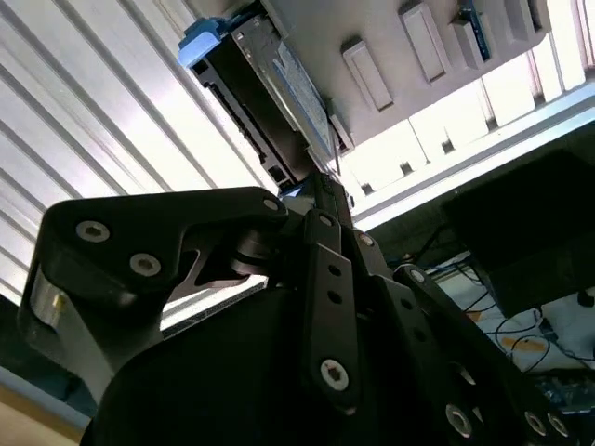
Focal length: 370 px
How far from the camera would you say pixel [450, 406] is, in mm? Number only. 69
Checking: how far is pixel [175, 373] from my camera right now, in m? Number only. 0.061
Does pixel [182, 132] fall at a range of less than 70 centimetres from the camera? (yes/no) yes
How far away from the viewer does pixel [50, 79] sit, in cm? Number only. 29.1
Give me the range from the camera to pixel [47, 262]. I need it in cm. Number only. 7.3
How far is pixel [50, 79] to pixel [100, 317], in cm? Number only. 29.9
